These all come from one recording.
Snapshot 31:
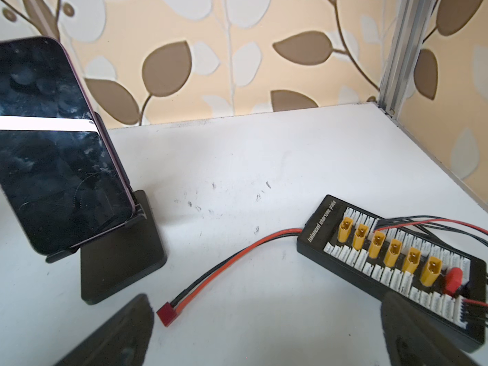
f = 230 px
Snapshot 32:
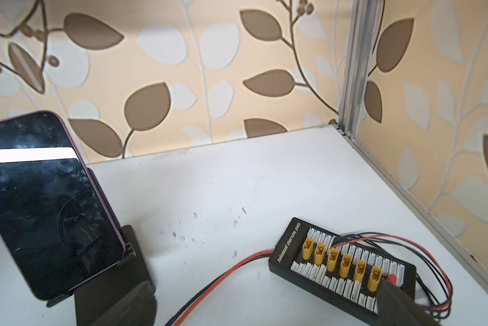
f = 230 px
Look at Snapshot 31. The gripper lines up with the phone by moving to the left.
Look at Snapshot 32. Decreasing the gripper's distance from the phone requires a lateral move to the left.
